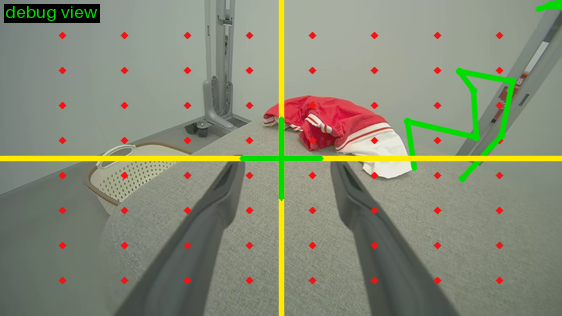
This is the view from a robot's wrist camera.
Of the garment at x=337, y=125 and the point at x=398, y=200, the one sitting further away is the garment at x=337, y=125.
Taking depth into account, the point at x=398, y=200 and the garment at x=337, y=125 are 14 cm apart.
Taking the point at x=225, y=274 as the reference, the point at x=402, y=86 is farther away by 51 cm.
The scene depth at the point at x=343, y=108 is 40 cm.
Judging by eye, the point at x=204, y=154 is 34 cm from the camera.
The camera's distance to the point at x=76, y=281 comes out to 46 cm.
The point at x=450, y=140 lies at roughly 71 cm from the camera.
